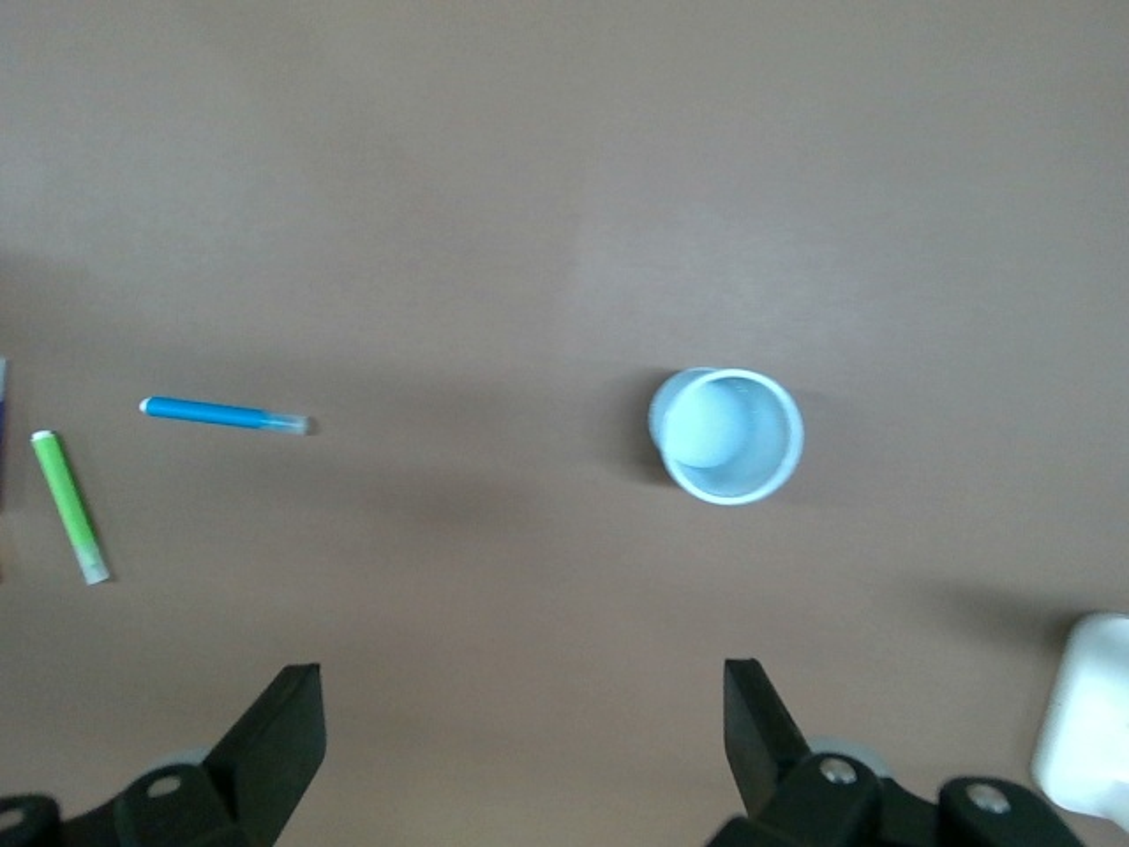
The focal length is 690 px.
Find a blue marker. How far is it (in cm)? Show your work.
Location: (159, 406)
Edges: (140, 404), (309, 426)
Apparent size = sqrt((309 - 140)^2 + (426 - 404)^2) = 170 px
True size ≈ 13.5 cm
Distance from the camera = focal length * true size / apparent size = 690 * 13.5 / 170 = 54.8 cm
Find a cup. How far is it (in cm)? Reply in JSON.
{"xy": [727, 424], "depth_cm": 53.0}
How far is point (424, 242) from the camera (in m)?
0.525
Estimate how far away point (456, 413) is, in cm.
54.2
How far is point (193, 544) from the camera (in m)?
0.565
